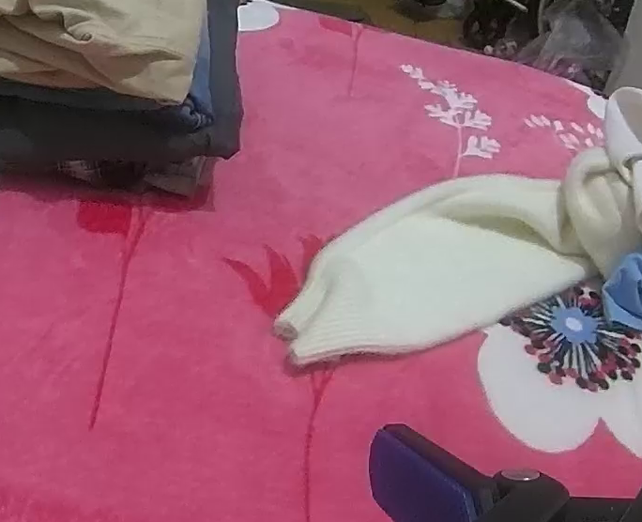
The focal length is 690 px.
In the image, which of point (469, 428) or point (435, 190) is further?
point (435, 190)

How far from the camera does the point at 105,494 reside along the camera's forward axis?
0.325m

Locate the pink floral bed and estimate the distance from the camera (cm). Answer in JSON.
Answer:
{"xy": [156, 335], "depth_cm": 41.5}

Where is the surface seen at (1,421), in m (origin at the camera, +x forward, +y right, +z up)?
(0.341, -0.168, -0.087)

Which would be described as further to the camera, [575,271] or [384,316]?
[575,271]

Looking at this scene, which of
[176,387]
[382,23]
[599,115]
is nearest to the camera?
[176,387]

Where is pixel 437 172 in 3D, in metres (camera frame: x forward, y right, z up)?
(0.641, 0.109, 0.080)

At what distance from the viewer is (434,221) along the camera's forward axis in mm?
560

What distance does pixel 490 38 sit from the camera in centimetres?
228.3

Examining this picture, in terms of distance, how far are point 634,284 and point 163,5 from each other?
414 mm

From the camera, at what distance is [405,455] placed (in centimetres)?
12.4

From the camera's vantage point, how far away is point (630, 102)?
0.569 m

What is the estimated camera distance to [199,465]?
1.159ft

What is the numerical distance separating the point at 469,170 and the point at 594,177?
0.448 feet

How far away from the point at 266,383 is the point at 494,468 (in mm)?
146

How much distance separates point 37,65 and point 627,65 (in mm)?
1819

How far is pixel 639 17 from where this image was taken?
5.875 feet

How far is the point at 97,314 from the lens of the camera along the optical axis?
416 mm

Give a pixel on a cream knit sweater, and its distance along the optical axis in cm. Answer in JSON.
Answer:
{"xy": [428, 269], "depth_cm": 51.2}
